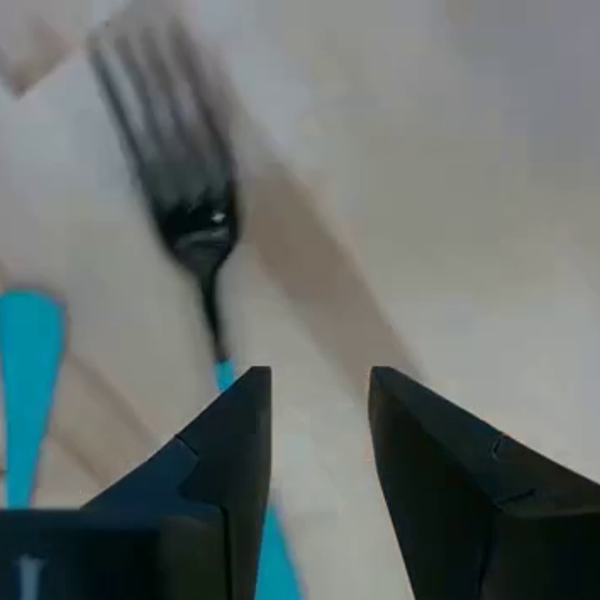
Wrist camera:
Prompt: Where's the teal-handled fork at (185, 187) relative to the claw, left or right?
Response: Pretty sure it's left.

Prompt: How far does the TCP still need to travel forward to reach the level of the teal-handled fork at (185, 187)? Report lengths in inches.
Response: Around 1.5 in forward.

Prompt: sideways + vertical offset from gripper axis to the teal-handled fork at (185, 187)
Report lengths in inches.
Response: You'd move 1.3 in left and 1.4 in up.

